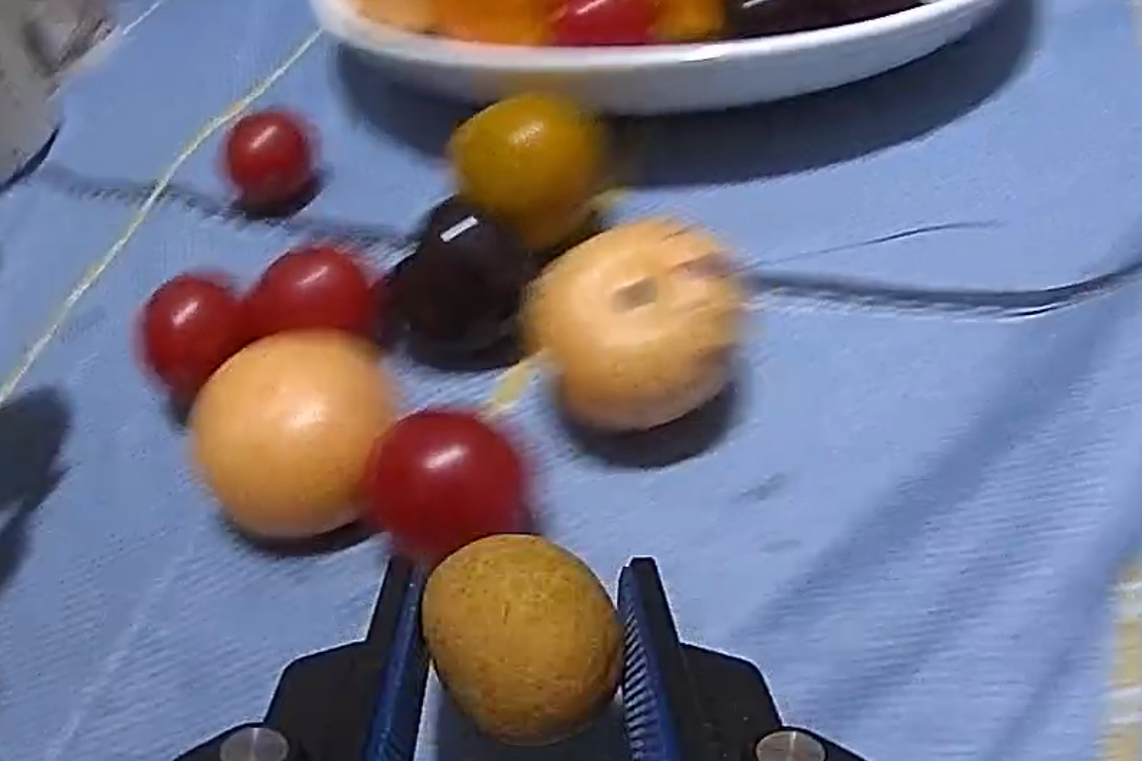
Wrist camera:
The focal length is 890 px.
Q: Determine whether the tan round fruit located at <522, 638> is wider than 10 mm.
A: yep
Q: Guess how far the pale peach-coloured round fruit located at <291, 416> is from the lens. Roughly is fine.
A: 160 mm
